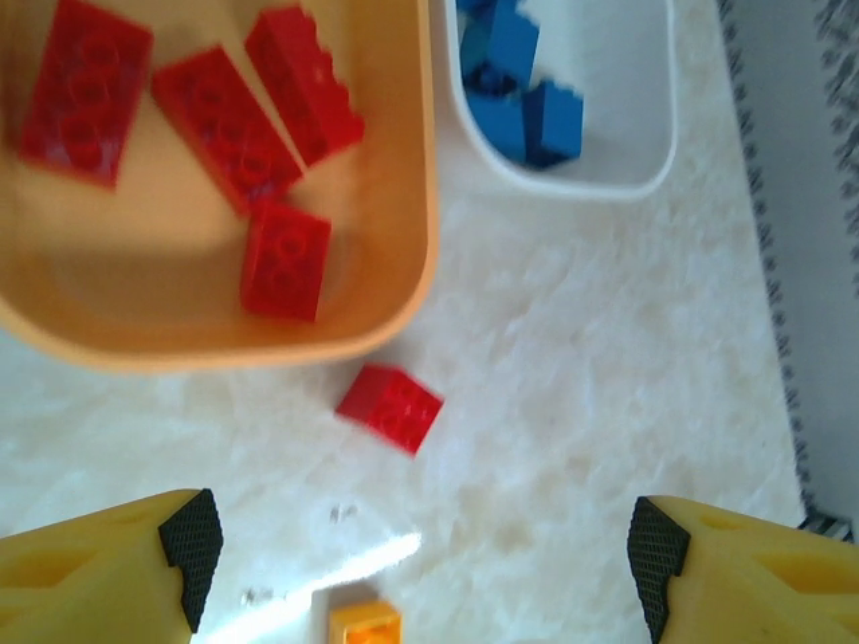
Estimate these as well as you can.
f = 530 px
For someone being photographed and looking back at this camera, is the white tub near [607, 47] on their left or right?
left
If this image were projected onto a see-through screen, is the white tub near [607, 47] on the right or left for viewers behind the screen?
left
